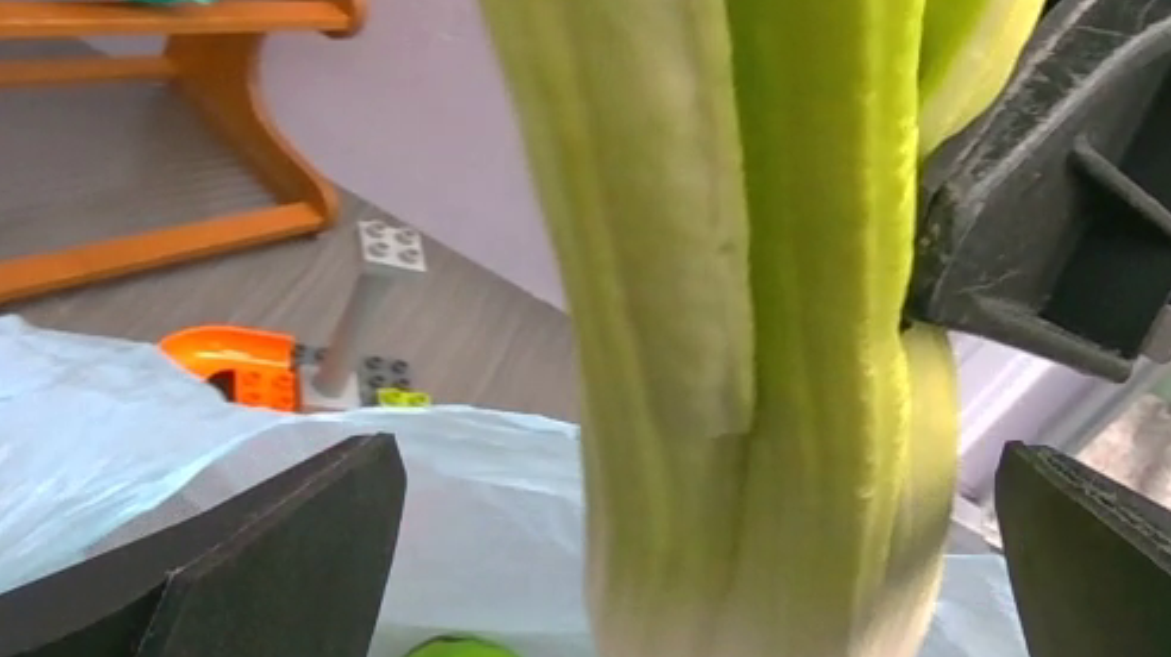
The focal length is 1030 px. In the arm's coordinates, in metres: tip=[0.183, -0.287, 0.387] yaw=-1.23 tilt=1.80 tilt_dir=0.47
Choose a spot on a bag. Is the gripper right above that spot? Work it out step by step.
Bag: at (36, 446)
Going straight down, the gripper lands at: (692, 454)
Error right in the picture ≈ -0.099 m
Error up in the picture ≈ 0.042 m
Picture right, in the arm's axes = (cos(yaw), sin(yaw)) = (cos(-1.23), sin(-1.23)) = (0.334, -0.942)
Picture up, in the arm's axes = (-sin(yaw), cos(yaw)) = (0.942, 0.334)
Move = error right × picture right + error up × picture up = -0.099 × (0.334, -0.942) + 0.042 × (0.942, 0.334) = (0.006, 0.107) m
Target = tip + move = (0.183, -0.287) + (0.006, 0.107) = (0.189, -0.180) m
Length of the move = √(0.006² + 0.107²) = 0.107 m
Lined up (within 0.02 m)? 0.107 ≥ 0.02, so no
